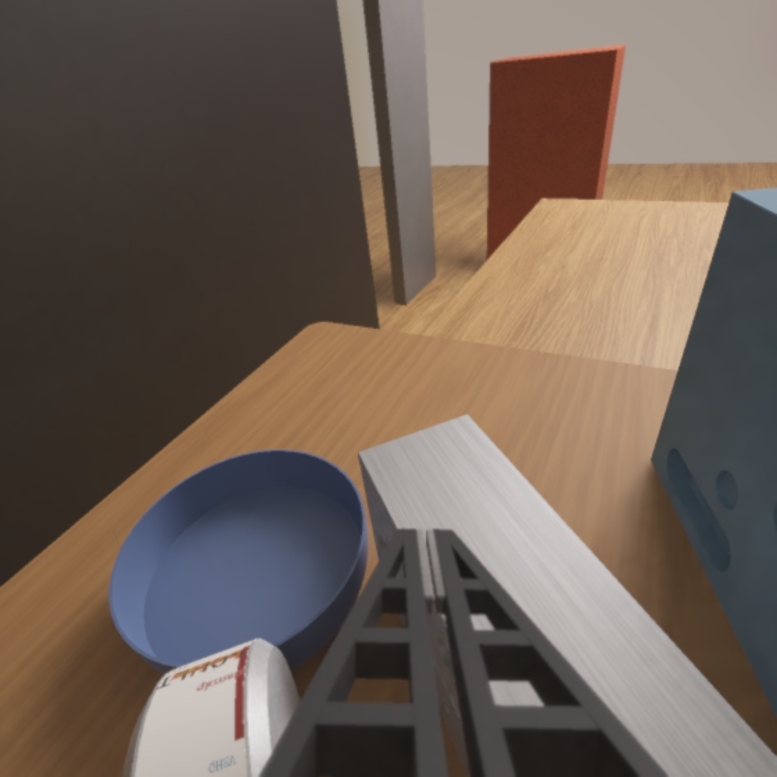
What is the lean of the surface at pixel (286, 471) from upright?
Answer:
7°
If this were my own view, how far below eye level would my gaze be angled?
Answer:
35°
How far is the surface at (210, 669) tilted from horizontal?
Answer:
38°
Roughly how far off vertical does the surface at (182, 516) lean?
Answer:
11°
